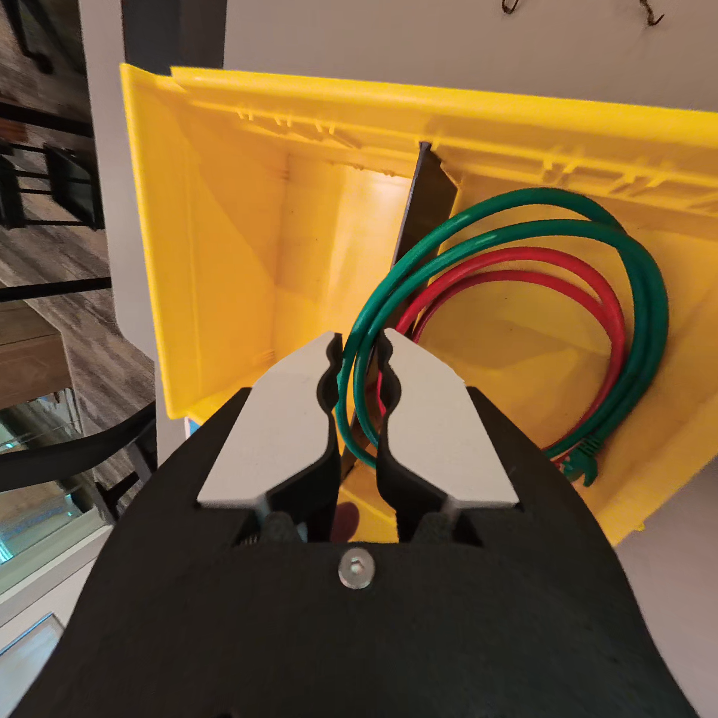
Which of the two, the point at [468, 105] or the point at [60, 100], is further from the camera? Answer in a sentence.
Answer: My answer is the point at [60, 100].
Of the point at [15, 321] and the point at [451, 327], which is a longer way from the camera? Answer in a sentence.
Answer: The point at [15, 321] is more distant.
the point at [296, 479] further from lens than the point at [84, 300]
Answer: No
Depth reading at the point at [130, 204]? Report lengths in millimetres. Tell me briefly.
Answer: Somewhere near 331mm.
